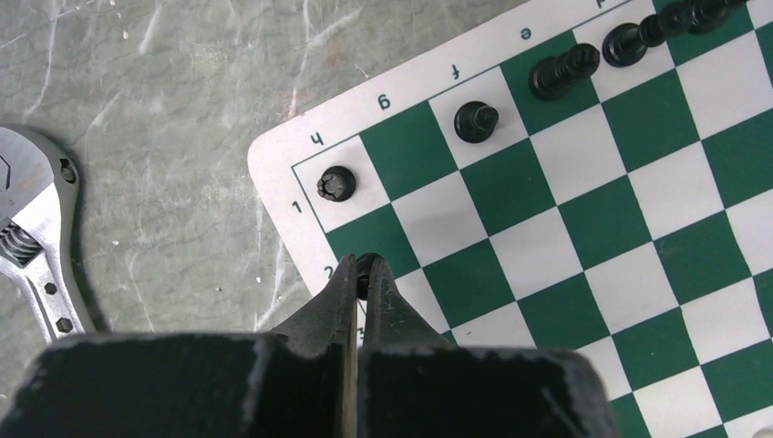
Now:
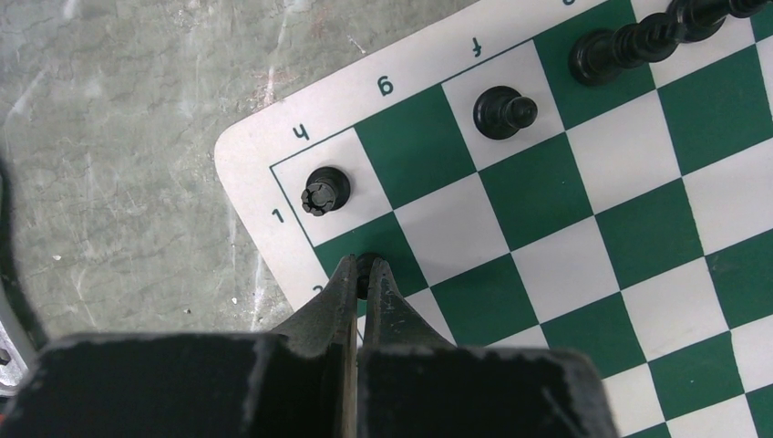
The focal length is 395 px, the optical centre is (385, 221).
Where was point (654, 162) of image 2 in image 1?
[603, 162]
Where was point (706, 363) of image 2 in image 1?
[662, 336]
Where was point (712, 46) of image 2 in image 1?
[640, 69]
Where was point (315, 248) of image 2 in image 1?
[327, 234]
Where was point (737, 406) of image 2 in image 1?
[695, 377]
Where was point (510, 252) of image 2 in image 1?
[488, 237]
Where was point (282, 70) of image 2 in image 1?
[303, 91]
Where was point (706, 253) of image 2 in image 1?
[653, 238]
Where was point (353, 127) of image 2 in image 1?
[358, 134]
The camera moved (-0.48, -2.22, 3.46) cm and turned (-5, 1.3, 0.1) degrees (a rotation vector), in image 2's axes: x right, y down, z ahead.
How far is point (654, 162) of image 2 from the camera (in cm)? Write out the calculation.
Match in image 1: (603, 162)
Lens distortion: small
With the camera's turn undone = (603, 162) rotated by (5, -1.3, -0.1) degrees = (595, 127)
Disparity in x = 595 − 654 = -59 px
Pixels from centre = 595 − 385 = 210 px
Depth = (focal length × move right − pixels from centre × move ahead) ÷ disparity = (395 × (-0.48) − 210 × 3.46) ÷ (-59) = (-189.6 − 726.6) ÷ (-59) = -916.2 ÷ (-59) = 15.5 cm
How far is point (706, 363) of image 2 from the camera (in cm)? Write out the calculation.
Match in image 1: (662, 336)
Lens distortion: small
With the camera's turn undone = (662, 336) rotated by (5, -1.3, -0.1) degrees = (643, 298)
Disparity in y = 298 − 363 = -65 px
Pixels from centre = 298 − 221 = 77 px
Depth = (focal length × move down − pixels from centre × move ahead) ÷ disparity = (395 × (-2.22) − 77 × 3.46) ÷ (-65) = (-876.9 − 266.42) ÷ (-65) = -1143.32 ÷ (-65) = 17.6 cm
